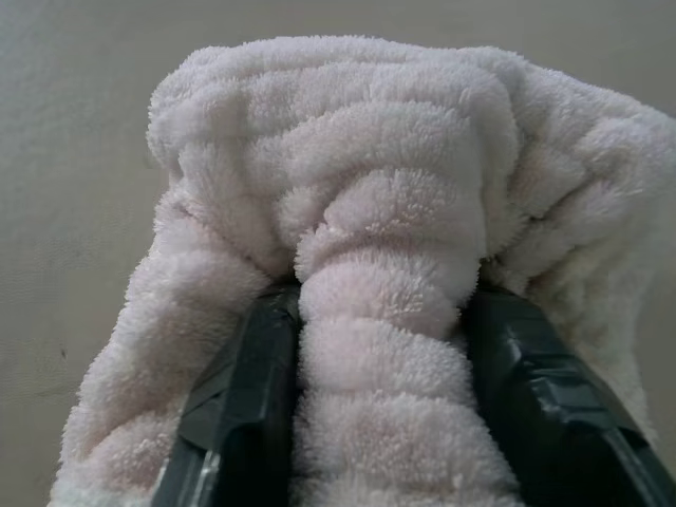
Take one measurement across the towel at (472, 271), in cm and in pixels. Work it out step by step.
Physical size ≈ 10.9 cm
Endpoints: (135, 271), (654, 271)
Apparent size = 654 − 135 = 519 px
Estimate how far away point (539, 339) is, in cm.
6.4
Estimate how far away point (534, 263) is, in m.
0.087
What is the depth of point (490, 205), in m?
0.082
